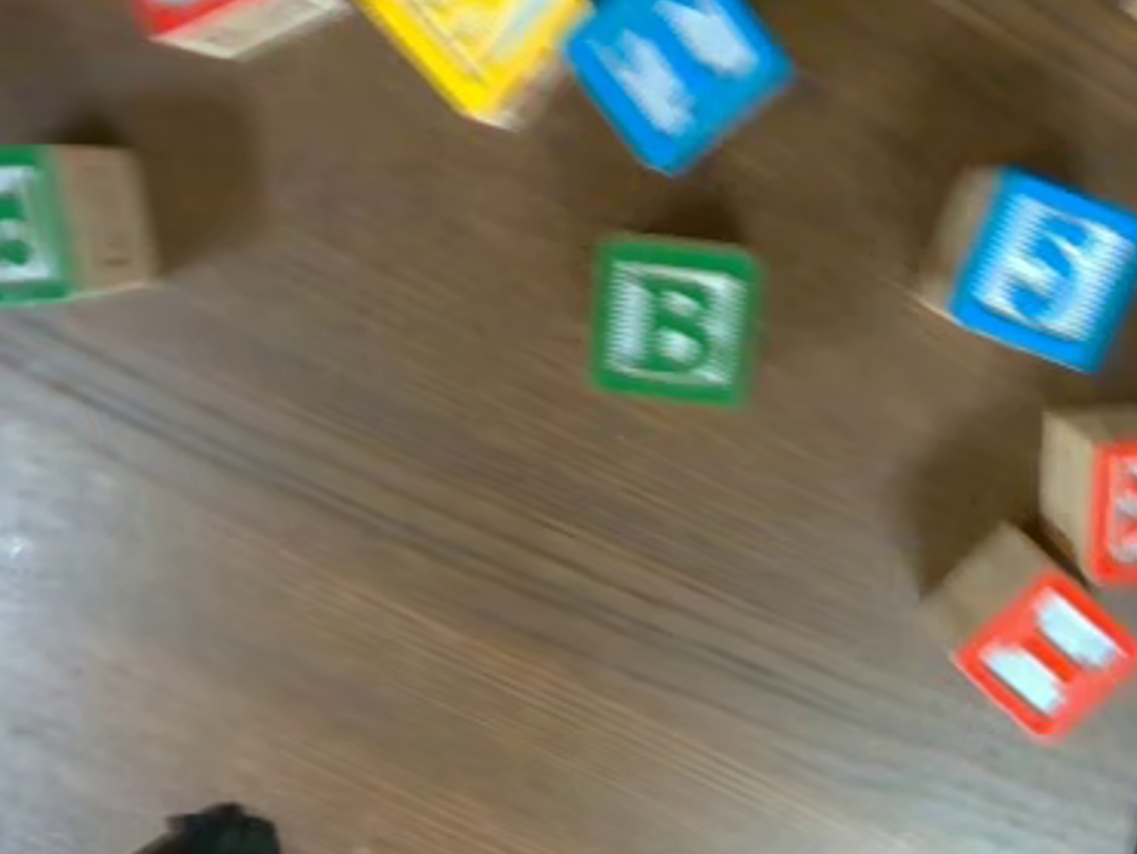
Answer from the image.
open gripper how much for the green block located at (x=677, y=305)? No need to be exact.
Roughly 32 mm.
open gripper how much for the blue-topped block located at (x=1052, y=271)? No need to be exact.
Roughly 33 mm.
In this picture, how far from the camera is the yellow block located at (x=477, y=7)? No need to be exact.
The depth is 181 mm.
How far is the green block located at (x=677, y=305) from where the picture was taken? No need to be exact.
I'd say 196 mm.
